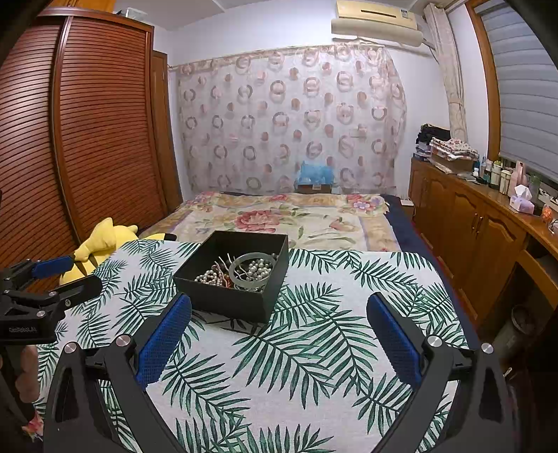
From where this photo was taken, how far away is the spot at (x=287, y=75)?
a) 2.6 feet
b) 11.8 feet
c) 5.5 feet
c
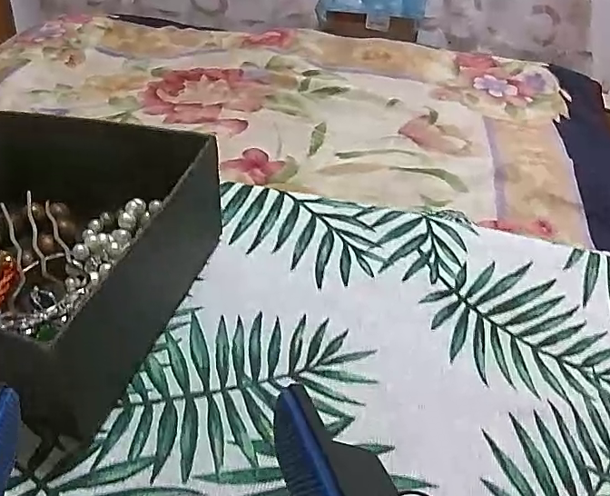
From where this photo was taken, how far away is the spot at (x=89, y=60)?
a) 1.9 feet
b) 3.9 feet
b
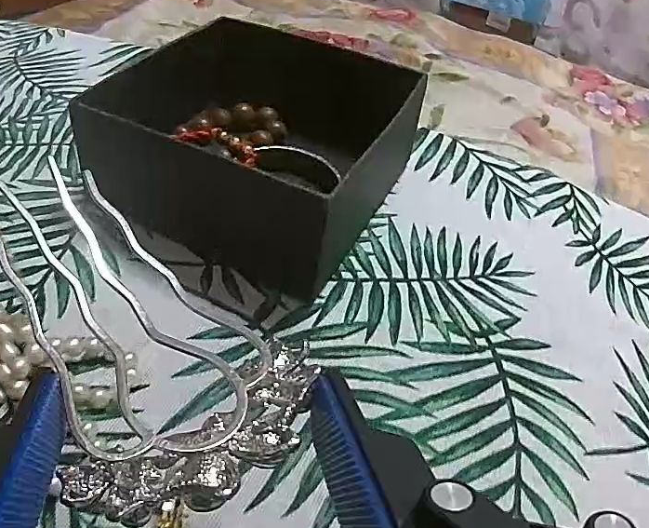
From where this photo was taken, how far away is the spot at (x=505, y=395)?
a) 1.4 feet
b) 0.7 feet
b
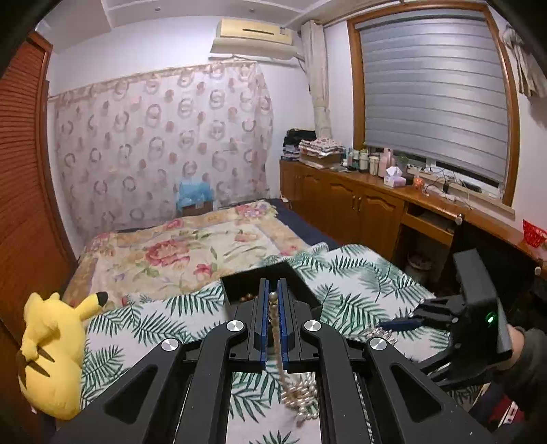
From where this photo was taken, how far away is the spot at (x=266, y=126)?
a) 6.6 feet
b) 12.0 feet
a
